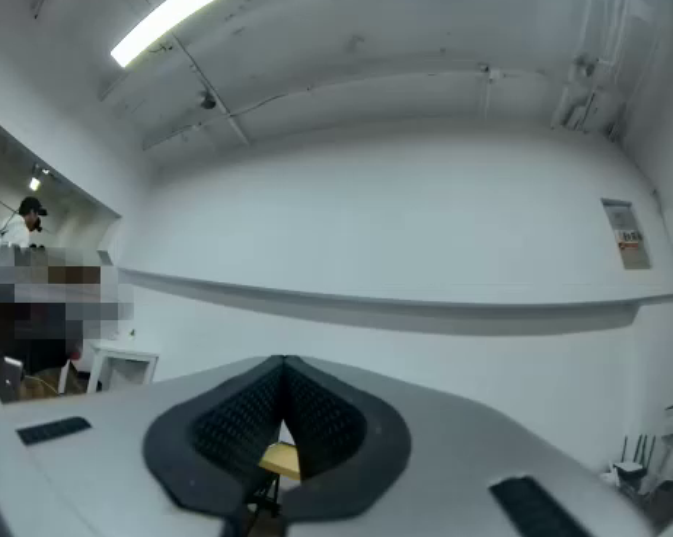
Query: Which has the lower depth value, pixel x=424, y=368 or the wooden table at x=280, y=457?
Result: The wooden table at x=280, y=457.
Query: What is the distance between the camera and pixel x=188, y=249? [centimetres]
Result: Approximately 168.3 cm.
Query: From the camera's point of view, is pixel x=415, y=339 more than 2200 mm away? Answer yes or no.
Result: No.
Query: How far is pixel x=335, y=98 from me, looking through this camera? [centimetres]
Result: Approximately 166.8 cm.
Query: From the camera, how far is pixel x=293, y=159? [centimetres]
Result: Approximately 185.0 cm.
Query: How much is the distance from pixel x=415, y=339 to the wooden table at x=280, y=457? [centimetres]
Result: Approximately 95.2 cm.
